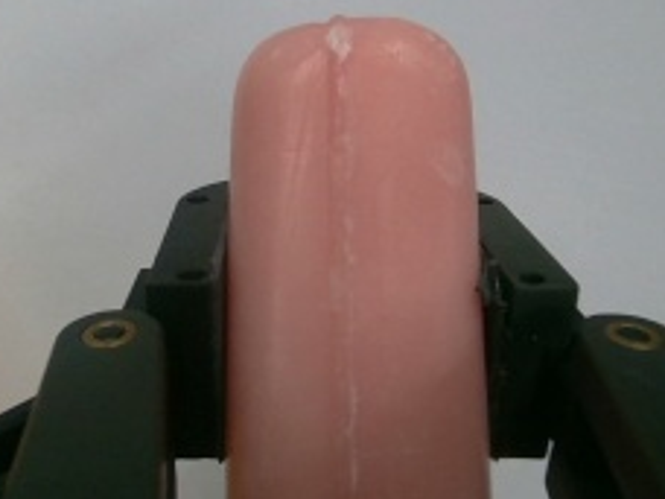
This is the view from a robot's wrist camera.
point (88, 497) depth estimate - 5 cm
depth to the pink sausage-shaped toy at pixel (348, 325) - 7 cm
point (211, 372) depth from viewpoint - 8 cm
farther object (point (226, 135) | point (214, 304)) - point (226, 135)
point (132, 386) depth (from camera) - 7 cm
